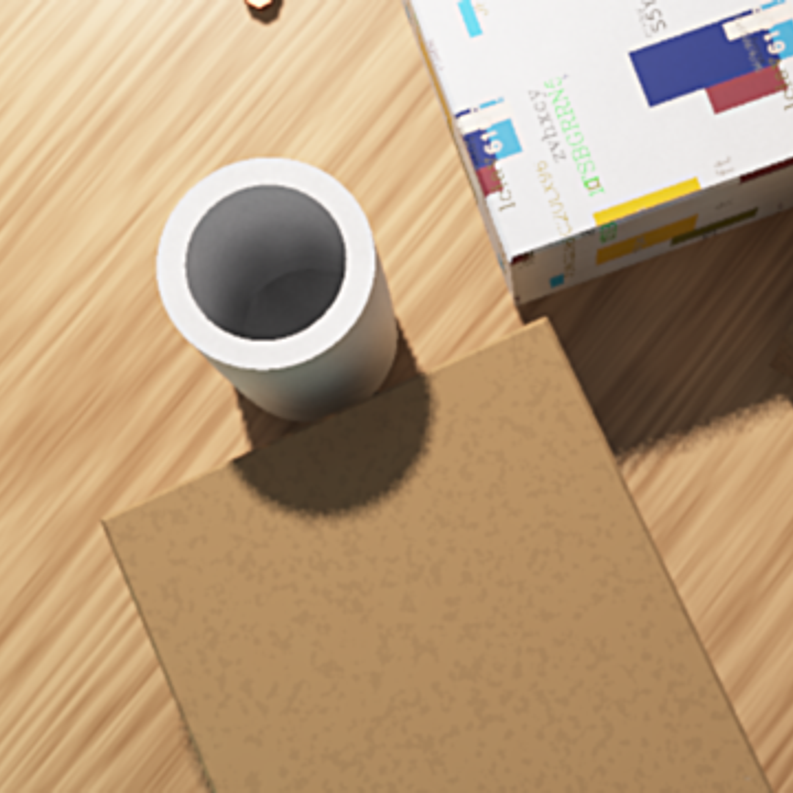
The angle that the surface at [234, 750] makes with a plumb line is 90°.
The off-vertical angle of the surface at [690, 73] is 90°.
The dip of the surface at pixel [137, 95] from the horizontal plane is 0°.
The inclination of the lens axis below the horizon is 77°.
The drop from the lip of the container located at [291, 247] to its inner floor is 5 cm.
